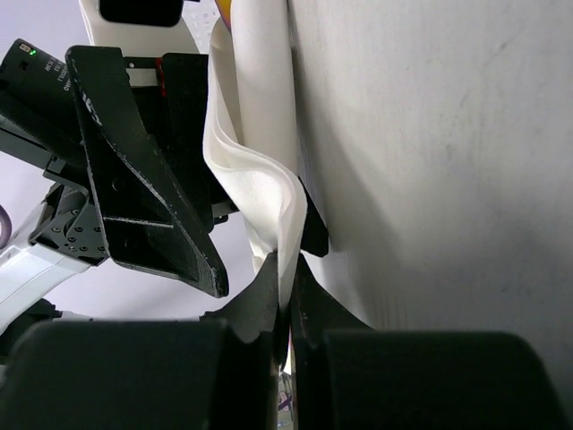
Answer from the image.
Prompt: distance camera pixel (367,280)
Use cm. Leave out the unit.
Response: 12.9

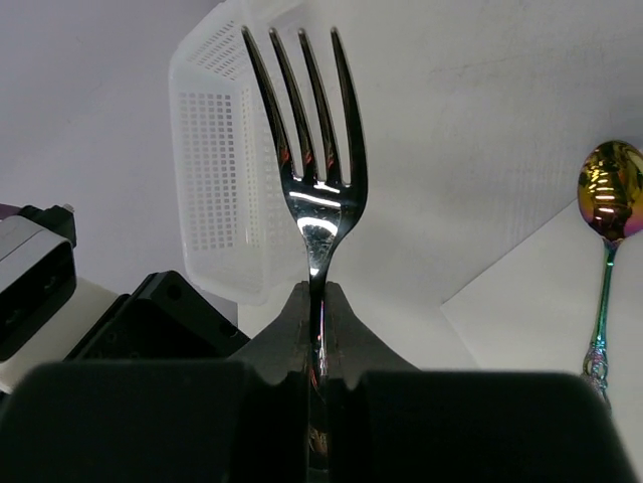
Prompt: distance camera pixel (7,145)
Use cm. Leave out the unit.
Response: 53.0

